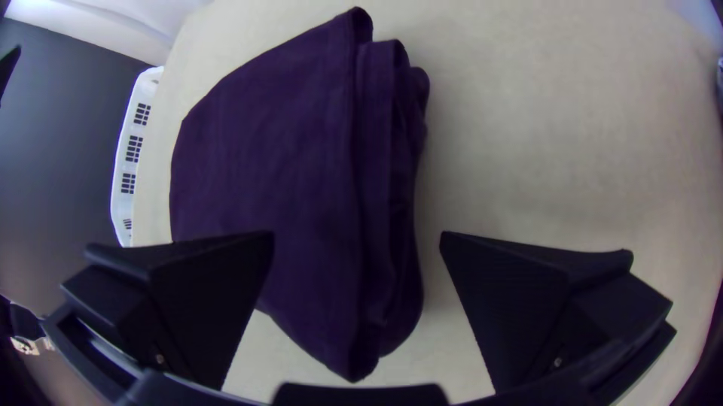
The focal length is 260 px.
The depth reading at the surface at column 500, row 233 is 5.5 inches.
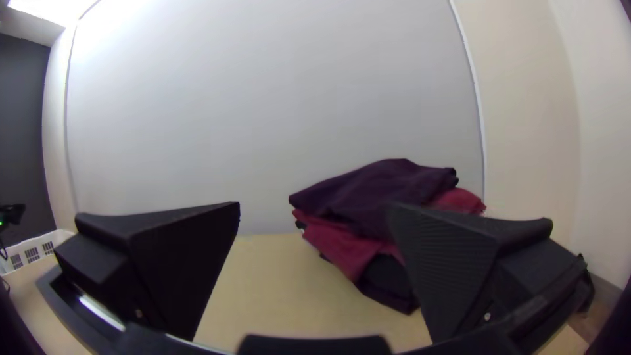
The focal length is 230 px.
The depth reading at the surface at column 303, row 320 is 9.6 inches.
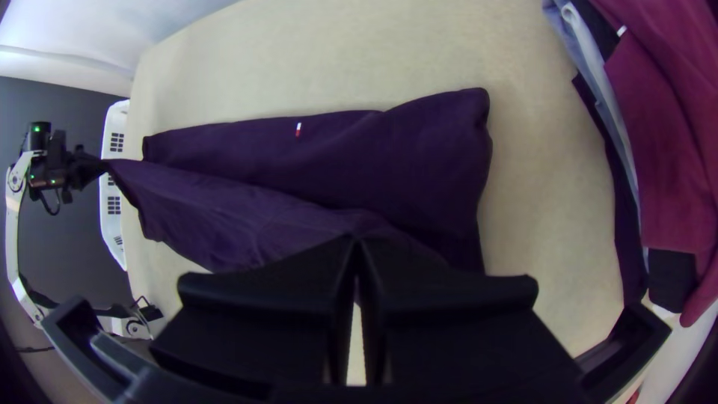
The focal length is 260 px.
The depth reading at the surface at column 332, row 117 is 8.8 inches.
